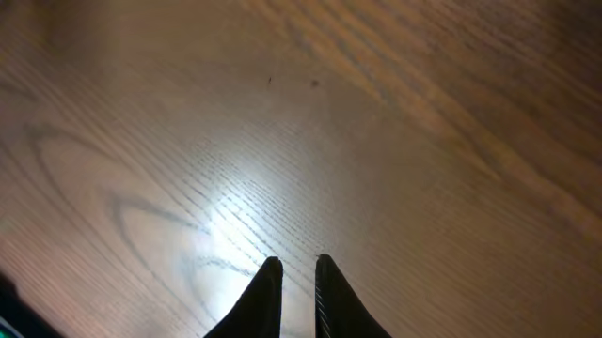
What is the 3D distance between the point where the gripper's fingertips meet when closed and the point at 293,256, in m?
0.17

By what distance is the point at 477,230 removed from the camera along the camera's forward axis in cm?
23.4

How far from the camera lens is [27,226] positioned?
31.8 cm

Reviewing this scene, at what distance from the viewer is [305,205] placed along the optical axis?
25.9 cm

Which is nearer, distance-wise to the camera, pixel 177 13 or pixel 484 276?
pixel 484 276

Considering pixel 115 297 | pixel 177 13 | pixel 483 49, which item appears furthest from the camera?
pixel 115 297

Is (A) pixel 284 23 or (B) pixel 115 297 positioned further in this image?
(B) pixel 115 297

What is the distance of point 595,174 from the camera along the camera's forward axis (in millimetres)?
216

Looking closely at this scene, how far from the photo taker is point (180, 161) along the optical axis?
27.7 cm

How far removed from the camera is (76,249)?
1.012ft

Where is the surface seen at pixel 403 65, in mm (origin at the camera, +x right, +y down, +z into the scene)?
(81, -79, 234)

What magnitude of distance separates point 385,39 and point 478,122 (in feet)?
0.31

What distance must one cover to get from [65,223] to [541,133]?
432 millimetres

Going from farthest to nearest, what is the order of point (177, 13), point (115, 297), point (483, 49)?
point (115, 297) → point (177, 13) → point (483, 49)

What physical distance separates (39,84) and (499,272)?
0.45 meters

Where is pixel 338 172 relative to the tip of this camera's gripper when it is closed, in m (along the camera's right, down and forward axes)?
(0.033, -0.031, 0.156)

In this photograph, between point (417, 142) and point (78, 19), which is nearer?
point (417, 142)

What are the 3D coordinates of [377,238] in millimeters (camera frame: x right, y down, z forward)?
(65, 58, 249)

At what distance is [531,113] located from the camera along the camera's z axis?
0.22m

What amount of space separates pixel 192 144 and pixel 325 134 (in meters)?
0.12

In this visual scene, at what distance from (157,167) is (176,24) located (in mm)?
129

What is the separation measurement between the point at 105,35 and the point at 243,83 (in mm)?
143

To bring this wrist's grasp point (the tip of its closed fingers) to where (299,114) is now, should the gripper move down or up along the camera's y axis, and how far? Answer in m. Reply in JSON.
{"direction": "up", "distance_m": 0.079}

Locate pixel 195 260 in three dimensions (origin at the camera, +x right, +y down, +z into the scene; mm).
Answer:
(-96, 87, 283)

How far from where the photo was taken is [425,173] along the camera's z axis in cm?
23.8

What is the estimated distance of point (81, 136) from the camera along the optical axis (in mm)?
295

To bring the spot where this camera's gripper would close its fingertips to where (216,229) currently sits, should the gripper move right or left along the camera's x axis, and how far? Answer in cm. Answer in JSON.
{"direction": "left", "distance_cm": 7.4}
